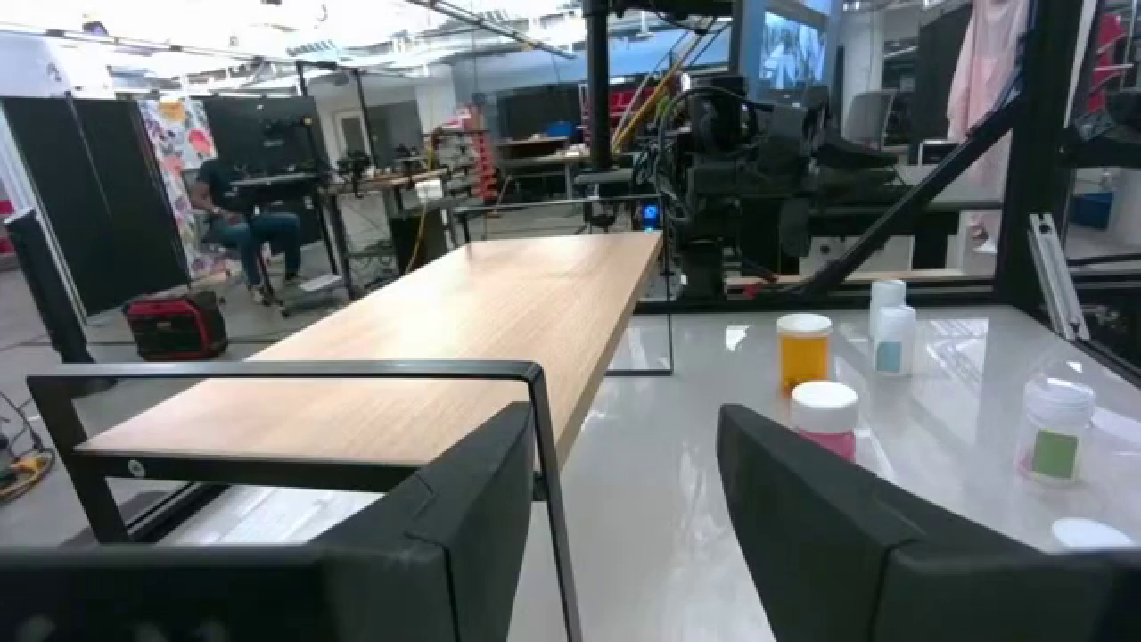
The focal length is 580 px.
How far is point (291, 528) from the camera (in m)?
0.39
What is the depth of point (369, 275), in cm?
413.7
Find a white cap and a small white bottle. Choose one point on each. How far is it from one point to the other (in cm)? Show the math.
White cap: at (826, 402), depth ≈ 35.9 cm
Small white bottle: at (894, 339), depth ≈ 49.0 cm
Offset in the image plane ≈ 12.1 cm
Depth offset = 49.0 - 35.9 = 13.1 cm
Total distance = sqrt(offset in the image plane^2 + depth offset^2) = sqrt(12.1^2 + 13.1^2) = 17.8 cm
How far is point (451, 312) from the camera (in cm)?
35.6
